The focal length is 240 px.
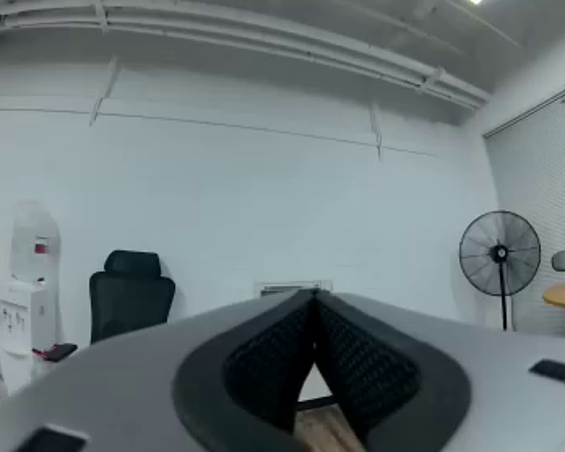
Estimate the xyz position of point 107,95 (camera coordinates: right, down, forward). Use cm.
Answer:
(-143.6, -96.7, 156.9)

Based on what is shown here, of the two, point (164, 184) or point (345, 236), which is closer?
point (164, 184)

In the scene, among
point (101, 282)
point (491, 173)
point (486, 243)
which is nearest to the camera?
point (101, 282)

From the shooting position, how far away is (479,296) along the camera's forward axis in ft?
6.959

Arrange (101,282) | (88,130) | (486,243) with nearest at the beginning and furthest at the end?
(101,282)
(88,130)
(486,243)

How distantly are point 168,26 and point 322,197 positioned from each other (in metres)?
1.775

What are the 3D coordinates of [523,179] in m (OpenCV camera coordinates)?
(2.336, -0.330, 1.706)

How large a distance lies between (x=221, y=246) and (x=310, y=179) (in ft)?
2.721

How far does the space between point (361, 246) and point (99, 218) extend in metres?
1.908

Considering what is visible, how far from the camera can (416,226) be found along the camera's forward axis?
6.692ft

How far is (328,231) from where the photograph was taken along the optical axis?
6.072 feet

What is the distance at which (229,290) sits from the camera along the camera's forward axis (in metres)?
1.647

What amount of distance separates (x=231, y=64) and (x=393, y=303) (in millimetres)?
2483

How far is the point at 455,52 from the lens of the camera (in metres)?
2.092

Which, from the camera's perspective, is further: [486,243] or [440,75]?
[486,243]

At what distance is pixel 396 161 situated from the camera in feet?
6.856

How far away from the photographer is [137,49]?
5.422 feet

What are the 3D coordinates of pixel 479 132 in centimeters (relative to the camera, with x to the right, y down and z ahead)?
(224.5, -97.1, 211.3)

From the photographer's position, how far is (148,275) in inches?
58.07

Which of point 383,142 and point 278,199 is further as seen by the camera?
point 383,142

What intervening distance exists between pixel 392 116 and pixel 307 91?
3.073ft

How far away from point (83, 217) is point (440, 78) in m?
3.101

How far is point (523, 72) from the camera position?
144.8cm
